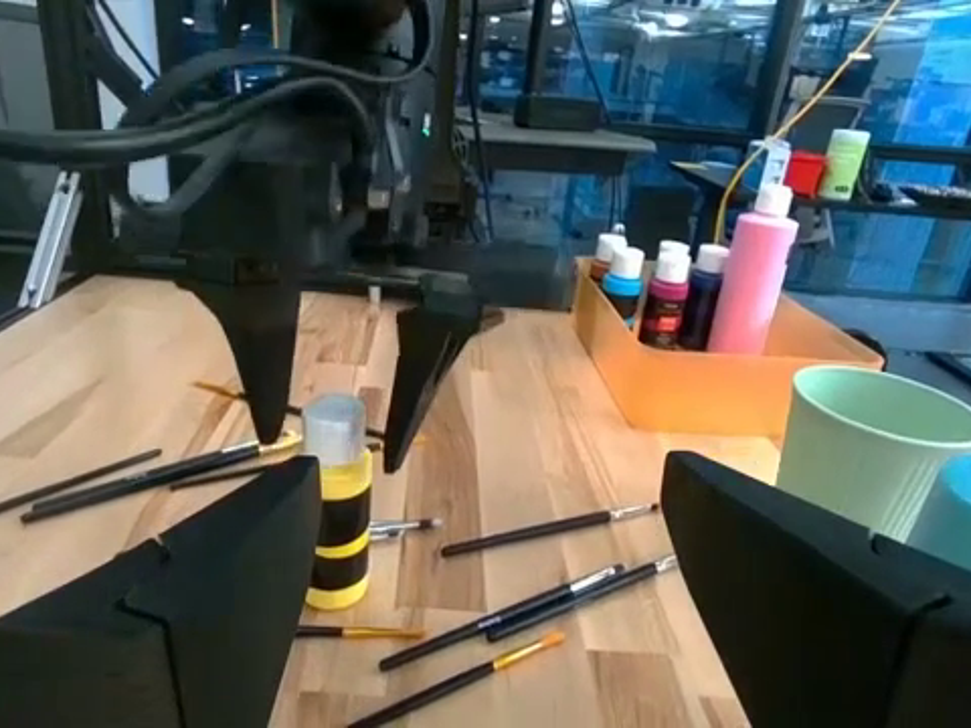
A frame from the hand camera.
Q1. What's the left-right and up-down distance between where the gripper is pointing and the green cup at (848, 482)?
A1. Right: 17.5 cm, then down: 9.9 cm.

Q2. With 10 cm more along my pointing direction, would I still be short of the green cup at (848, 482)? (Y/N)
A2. Y.

